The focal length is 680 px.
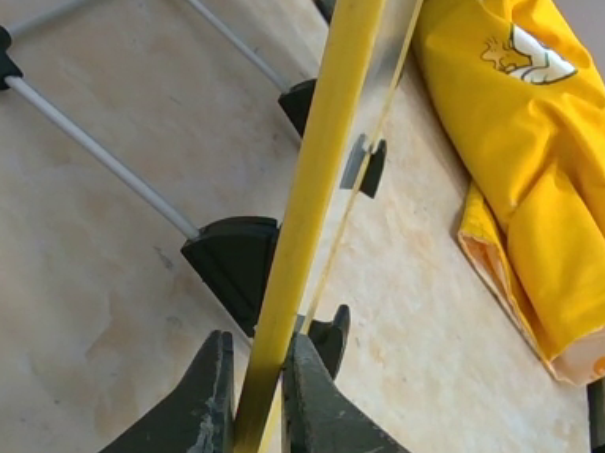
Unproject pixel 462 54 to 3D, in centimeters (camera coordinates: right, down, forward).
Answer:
(13.3, -14.4, 59.2)

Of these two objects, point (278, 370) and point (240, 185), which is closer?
point (278, 370)

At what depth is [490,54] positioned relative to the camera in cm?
58.4

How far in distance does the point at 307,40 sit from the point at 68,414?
0.354 metres

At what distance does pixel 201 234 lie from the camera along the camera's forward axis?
0.253 metres

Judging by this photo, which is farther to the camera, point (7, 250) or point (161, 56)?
point (161, 56)

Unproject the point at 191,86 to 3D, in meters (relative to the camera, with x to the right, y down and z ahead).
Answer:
(-0.053, -0.067, 0.327)

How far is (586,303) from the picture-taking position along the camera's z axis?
50.8 cm

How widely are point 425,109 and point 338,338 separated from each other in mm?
404

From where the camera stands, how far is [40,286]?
0.650 feet

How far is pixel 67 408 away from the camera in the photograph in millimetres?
184

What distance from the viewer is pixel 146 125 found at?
0.282 meters

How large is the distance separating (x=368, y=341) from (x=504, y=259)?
23.3cm

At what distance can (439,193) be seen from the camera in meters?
0.530

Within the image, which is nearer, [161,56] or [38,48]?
[38,48]

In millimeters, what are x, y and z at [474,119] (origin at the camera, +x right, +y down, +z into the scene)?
(141, -88, 581)

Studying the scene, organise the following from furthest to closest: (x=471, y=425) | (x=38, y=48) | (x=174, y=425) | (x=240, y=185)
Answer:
(x=471, y=425), (x=240, y=185), (x=38, y=48), (x=174, y=425)

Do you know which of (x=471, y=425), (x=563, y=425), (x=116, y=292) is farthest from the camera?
(x=563, y=425)

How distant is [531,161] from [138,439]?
20.56 inches

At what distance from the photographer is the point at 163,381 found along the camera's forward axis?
0.217 metres

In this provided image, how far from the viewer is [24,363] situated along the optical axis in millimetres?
181

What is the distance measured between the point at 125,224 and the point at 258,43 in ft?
0.679

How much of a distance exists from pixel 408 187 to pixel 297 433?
0.400m
